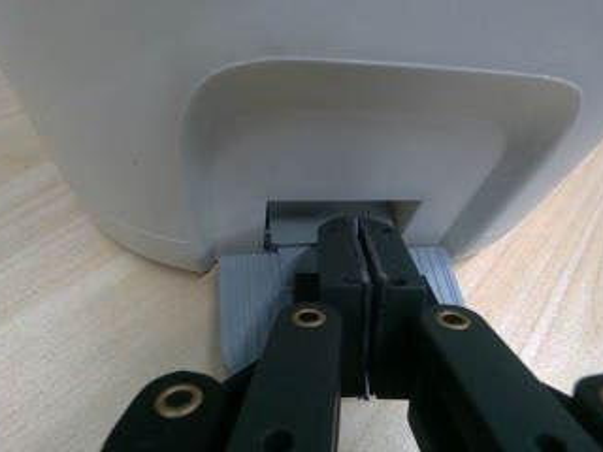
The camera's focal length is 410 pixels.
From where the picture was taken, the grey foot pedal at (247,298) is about 93 mm away.
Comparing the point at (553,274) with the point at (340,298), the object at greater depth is the point at (553,274).
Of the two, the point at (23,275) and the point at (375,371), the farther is the point at (23,275).
